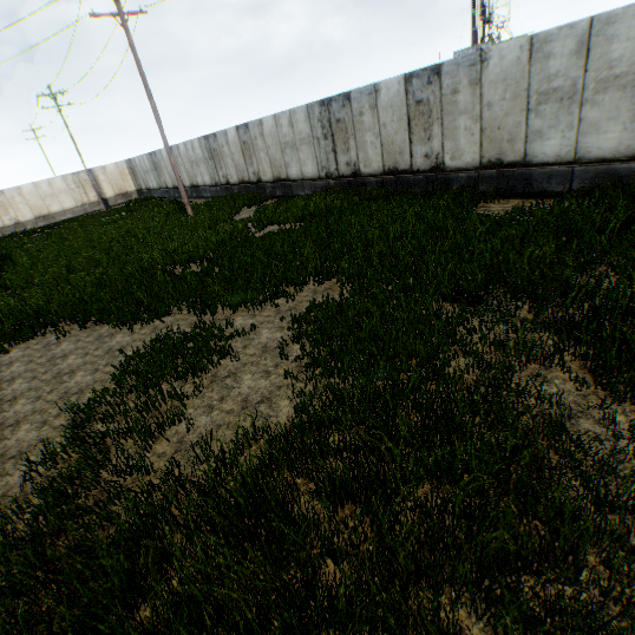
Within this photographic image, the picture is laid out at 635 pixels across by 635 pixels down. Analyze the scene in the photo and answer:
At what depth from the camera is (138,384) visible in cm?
564

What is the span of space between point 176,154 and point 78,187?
1468cm

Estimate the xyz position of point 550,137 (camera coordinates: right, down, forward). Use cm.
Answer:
(586, -453, 1007)

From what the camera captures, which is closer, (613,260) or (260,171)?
(613,260)

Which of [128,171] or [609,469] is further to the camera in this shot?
[128,171]

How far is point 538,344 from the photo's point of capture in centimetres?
517

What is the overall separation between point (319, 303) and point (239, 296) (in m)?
2.07

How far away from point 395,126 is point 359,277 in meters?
8.06

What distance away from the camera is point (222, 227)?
14025 millimetres

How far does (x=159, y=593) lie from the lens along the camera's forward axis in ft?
8.48

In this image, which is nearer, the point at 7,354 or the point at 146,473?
the point at 146,473

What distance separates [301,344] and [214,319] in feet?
9.13

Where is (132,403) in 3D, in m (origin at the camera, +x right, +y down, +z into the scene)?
(-2.90, 1.34, 5.72)

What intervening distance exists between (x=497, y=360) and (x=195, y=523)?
4.07m

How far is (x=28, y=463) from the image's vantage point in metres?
4.67

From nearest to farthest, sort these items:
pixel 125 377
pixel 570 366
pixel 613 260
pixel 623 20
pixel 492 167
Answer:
pixel 570 366 < pixel 125 377 < pixel 613 260 < pixel 623 20 < pixel 492 167

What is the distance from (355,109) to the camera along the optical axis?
1408 centimetres

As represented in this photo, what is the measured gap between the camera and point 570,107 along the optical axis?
9526mm

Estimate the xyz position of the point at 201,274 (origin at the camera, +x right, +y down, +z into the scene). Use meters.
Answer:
(-3.15, -1.16, 10.07)

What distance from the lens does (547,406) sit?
13.7 ft

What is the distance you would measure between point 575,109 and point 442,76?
12.3 ft

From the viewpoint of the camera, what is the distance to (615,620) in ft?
7.67

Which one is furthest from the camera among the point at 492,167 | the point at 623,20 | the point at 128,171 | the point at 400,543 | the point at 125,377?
the point at 128,171
